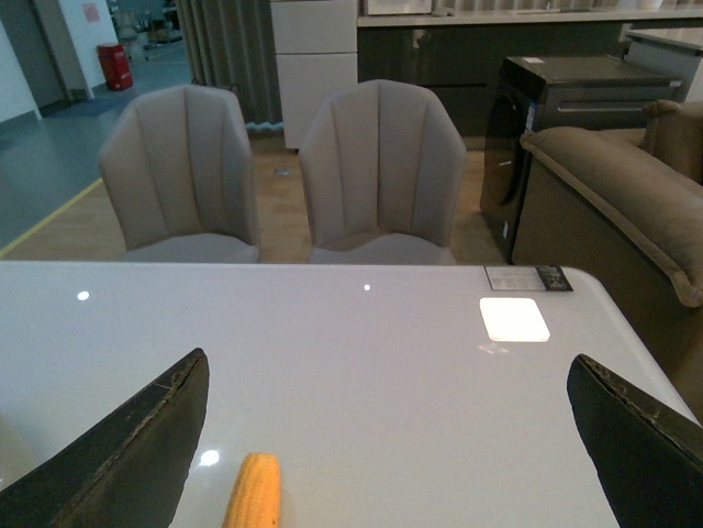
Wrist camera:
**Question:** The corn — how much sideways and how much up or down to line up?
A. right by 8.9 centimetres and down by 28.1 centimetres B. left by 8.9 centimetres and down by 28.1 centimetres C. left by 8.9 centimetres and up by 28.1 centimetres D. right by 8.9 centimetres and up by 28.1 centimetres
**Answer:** B.

